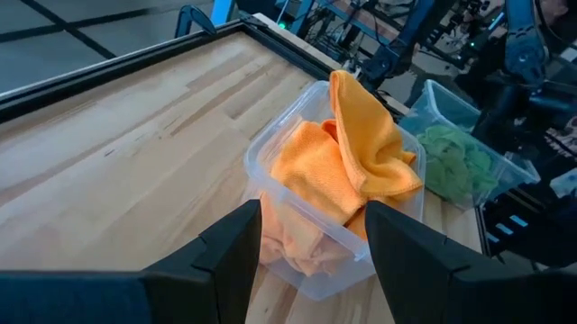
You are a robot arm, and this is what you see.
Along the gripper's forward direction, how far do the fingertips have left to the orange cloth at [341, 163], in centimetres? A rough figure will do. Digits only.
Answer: 18
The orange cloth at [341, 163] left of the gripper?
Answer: nope
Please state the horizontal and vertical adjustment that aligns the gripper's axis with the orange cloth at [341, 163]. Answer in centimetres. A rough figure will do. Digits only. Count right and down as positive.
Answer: 4, 5
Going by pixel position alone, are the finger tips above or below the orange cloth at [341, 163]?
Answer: below
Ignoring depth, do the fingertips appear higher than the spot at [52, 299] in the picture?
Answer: yep
